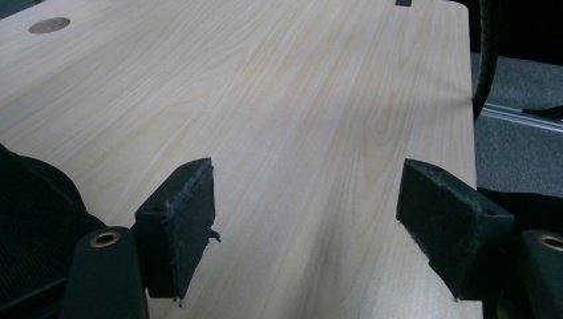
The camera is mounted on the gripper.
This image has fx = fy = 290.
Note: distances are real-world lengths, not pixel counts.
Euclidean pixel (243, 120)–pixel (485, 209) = 20.5 cm
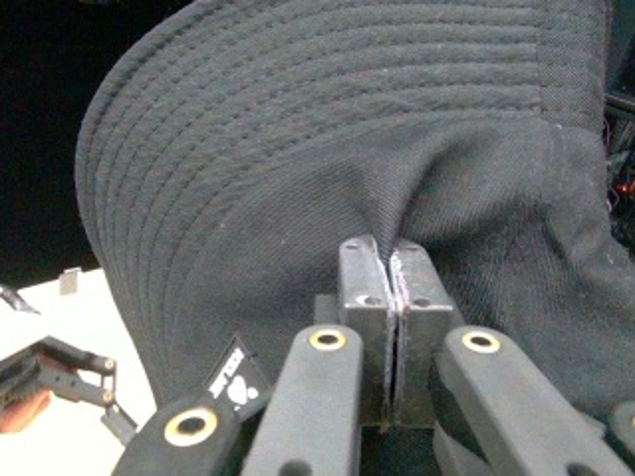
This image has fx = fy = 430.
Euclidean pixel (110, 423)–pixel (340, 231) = 26.4 cm
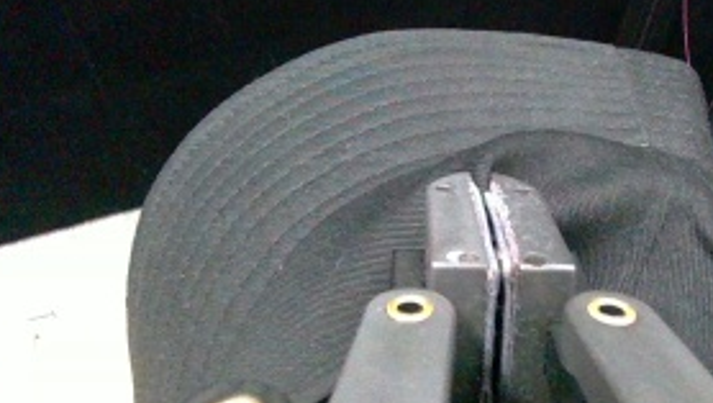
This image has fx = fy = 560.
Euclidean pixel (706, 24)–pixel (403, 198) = 133.1 cm
